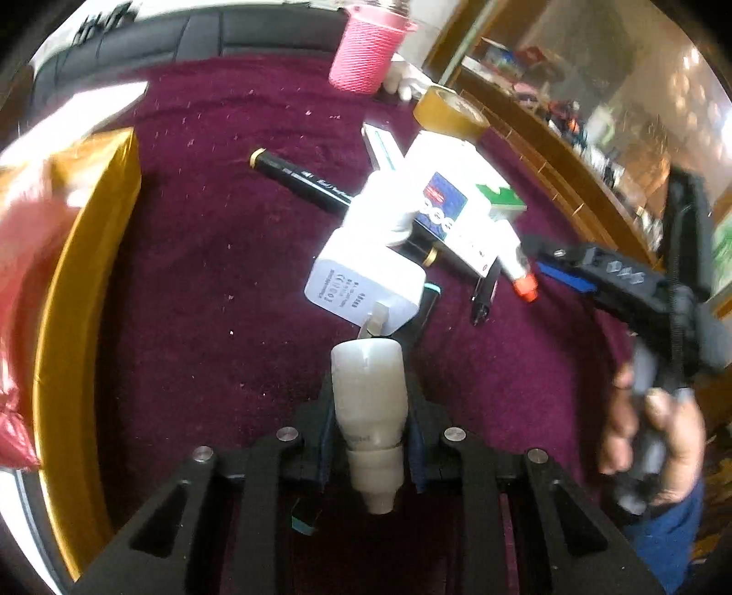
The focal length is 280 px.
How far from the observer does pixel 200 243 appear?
13.0cm

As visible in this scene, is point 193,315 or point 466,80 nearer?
point 193,315

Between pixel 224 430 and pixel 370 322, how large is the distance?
8.0cm

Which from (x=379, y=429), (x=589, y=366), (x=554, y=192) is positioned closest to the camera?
(x=379, y=429)

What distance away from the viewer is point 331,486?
0.332ft

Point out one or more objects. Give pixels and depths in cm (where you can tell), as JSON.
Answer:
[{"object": "black marker", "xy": [301, 179], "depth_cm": 16.4}, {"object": "small white squeeze bottle", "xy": [367, 380], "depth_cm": 9.1}, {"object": "black pen", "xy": [485, 293], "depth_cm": 17.8}, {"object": "yellow snack bag", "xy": [69, 283]}, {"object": "white charger plug", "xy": [367, 283], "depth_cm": 11.7}]

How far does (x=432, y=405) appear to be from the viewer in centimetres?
9.3

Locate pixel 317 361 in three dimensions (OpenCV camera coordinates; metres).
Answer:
(-0.023, 0.024, 0.126)

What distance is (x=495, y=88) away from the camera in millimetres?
779

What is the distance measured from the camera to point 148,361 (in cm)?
9.5

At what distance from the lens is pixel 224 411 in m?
0.100

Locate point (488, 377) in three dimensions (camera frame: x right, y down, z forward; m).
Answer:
(0.075, 0.042, 0.158)

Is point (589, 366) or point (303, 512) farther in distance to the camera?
point (589, 366)

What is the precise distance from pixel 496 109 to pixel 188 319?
4.030 feet

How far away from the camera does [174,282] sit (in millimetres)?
116

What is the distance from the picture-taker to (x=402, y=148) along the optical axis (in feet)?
0.851

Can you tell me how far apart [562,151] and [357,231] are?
999mm

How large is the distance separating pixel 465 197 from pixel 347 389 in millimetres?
132
